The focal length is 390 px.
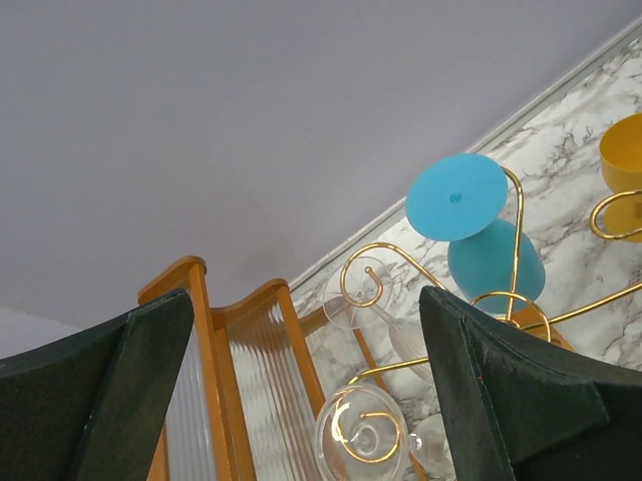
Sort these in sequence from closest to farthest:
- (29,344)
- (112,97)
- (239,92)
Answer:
(112,97)
(239,92)
(29,344)

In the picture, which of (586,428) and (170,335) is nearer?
(586,428)

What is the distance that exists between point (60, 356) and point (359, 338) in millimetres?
589

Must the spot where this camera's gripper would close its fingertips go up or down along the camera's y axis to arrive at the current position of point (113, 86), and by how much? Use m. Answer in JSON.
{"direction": "up", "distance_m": 0.204}

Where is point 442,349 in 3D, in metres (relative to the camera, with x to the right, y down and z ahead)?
(0.037, 0.033, 0.124)

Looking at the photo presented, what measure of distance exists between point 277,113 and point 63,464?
0.532m

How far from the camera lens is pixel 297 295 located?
2.597 feet

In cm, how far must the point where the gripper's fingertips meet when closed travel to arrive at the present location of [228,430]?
28.2

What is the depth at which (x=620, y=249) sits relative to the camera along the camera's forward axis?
52.5 centimetres

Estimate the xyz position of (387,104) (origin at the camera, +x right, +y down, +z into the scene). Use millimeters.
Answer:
(98, -220, 613)

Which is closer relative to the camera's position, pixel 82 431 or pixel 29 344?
pixel 82 431

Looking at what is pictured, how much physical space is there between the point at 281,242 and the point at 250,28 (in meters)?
0.362

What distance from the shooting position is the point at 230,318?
2.016 ft

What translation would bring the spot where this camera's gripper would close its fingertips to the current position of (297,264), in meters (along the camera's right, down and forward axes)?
(-0.047, 0.018, 0.632)

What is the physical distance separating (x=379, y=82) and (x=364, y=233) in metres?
0.289

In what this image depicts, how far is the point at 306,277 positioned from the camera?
0.795m

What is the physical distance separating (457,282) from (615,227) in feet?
1.062

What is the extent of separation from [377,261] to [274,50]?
38.2 cm

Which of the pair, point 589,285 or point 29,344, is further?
point 29,344

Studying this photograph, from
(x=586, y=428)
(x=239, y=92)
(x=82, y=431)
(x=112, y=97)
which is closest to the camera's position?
(x=586, y=428)

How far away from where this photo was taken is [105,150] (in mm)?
500

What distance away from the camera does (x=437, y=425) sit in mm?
542

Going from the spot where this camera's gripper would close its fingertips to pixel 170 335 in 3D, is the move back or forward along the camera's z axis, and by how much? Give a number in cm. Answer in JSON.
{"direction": "back", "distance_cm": 2.3}

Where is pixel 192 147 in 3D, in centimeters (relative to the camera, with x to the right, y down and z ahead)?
(-18.3, -13.6, 54.2)

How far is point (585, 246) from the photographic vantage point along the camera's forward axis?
549 millimetres

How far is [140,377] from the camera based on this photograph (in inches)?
4.17

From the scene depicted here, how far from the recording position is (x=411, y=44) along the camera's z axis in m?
0.558
